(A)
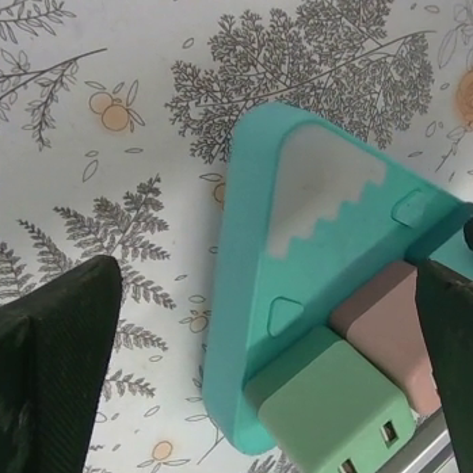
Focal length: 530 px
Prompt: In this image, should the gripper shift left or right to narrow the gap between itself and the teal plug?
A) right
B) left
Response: A

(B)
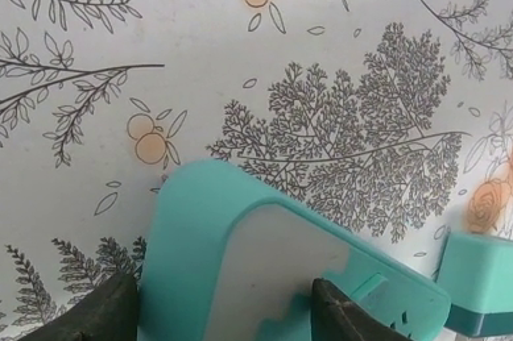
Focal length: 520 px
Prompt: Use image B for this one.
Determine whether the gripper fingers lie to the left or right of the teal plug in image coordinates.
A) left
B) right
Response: A

